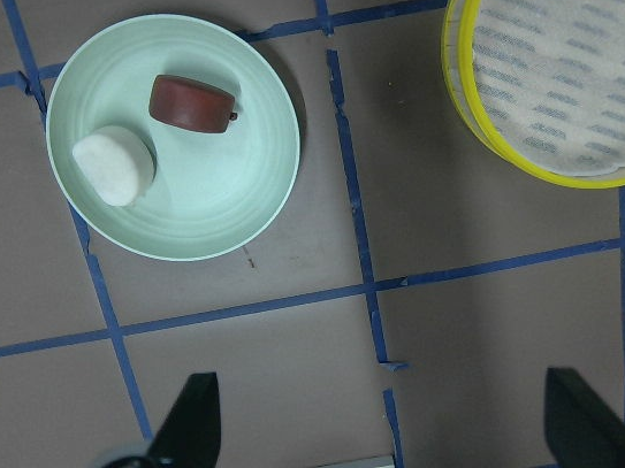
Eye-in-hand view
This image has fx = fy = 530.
[request] If the reddish-brown bun near <195, 102> were pushed a little toward the left edge of the frame, would it get farther from the centre?
A: yes
B: no
[reply] A
[request] Relative to the reddish-brown bun near <195, 102>, is steering to the right a move away from or toward it?
A: away from
B: toward
[reply] A
